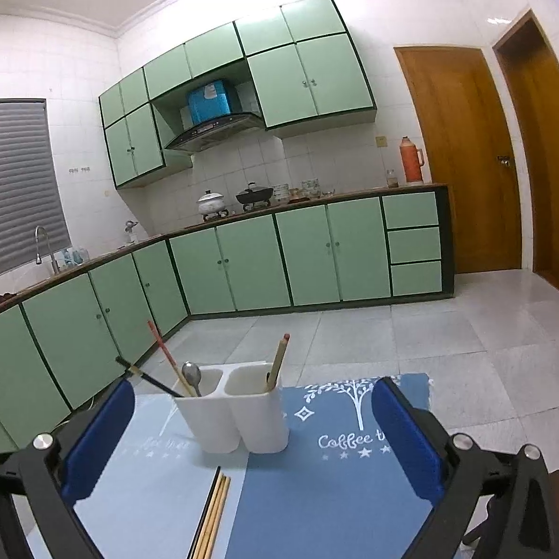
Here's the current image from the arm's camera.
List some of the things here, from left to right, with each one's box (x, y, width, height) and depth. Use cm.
1. range hood: [166, 112, 99, 41], 195.8 cm
2. metal spoon: [181, 361, 21, 36], 42.5 cm
3. white pot: [198, 190, 28, 25], 227.7 cm
4. wooden chopstick: [264, 333, 26, 59], 32.7 cm
5. orange thermos: [400, 137, 25, 46], 157.9 cm

